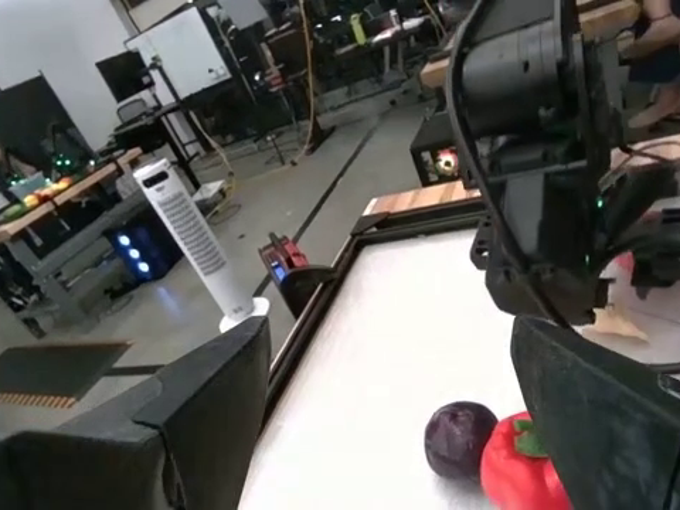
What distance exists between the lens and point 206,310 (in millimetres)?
2875

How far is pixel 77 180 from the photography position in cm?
343.3

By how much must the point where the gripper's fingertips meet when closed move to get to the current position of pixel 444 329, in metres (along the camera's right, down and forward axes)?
(0.116, 0.071, 0.450)

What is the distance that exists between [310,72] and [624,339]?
457.2 cm

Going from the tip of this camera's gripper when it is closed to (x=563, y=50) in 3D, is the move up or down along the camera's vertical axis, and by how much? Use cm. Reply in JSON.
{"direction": "up", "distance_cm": 12.9}

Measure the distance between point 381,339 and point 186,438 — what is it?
0.54m

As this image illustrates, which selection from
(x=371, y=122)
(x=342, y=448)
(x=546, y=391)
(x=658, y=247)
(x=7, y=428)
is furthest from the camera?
(x=371, y=122)

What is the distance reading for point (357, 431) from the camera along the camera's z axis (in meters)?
0.48

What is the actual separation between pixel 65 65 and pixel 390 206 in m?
5.50

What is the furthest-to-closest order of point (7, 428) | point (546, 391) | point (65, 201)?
point (65, 201) > point (7, 428) > point (546, 391)

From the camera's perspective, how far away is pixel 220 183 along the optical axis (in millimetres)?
4917

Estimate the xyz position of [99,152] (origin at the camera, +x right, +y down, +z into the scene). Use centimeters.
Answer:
(-207.2, -88.7, 398.5)

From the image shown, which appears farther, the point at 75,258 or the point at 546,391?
the point at 75,258

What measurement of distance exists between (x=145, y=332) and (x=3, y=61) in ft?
11.70

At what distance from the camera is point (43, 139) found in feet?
13.58

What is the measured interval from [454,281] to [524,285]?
0.37 m

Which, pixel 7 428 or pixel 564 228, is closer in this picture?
pixel 564 228

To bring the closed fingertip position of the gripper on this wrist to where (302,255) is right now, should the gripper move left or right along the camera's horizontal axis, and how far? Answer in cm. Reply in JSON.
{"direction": "left", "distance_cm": 17.4}

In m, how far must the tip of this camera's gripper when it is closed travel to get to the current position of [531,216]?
0.18

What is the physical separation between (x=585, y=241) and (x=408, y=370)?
0.30 metres

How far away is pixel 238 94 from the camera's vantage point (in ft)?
17.57

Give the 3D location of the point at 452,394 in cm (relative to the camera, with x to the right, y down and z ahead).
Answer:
(11.7, 14.5, 47.1)

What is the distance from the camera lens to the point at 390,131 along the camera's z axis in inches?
178.11

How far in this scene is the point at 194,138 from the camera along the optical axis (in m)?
5.70

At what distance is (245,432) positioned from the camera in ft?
0.29

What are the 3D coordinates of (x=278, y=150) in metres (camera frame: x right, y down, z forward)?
(-0.707, -1.199, 5.314)
